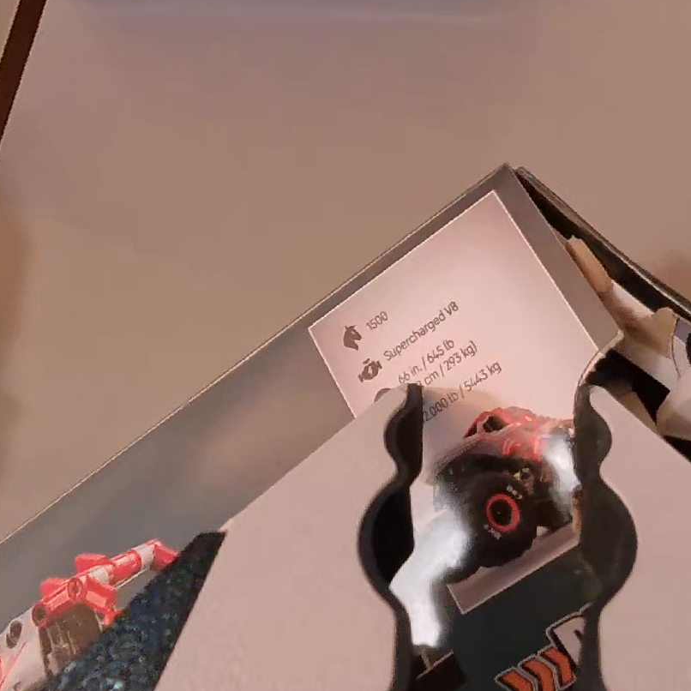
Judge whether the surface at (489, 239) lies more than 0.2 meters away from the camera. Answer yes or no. no
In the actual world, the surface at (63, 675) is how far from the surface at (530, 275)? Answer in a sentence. The distance of the surface at (63, 675) from the surface at (530, 275) is about 0.115 meters.
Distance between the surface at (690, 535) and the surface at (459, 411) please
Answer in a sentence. As the crow flies, the surface at (690, 535) to the surface at (459, 411) is 0.071 meters.
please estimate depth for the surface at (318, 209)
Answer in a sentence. The z-distance from the camera to the surface at (318, 209) is 0.309 meters.
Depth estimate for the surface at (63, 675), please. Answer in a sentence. The camera's distance to the surface at (63, 675) comes out to 0.079 meters.
